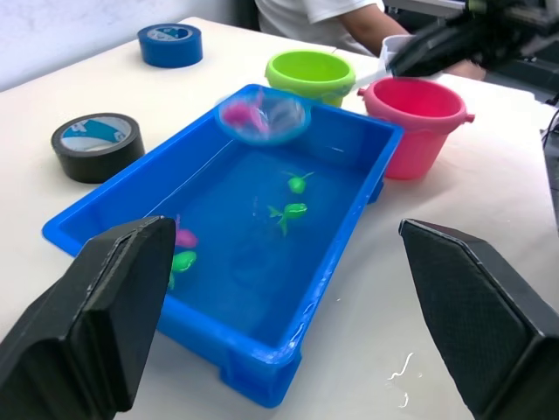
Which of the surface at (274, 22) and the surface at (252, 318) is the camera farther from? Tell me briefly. The surface at (274, 22).
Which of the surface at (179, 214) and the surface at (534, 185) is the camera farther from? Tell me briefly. The surface at (534, 185).
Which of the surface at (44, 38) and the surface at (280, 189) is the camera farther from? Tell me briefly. The surface at (44, 38).
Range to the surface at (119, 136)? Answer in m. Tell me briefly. About 0.412 metres.
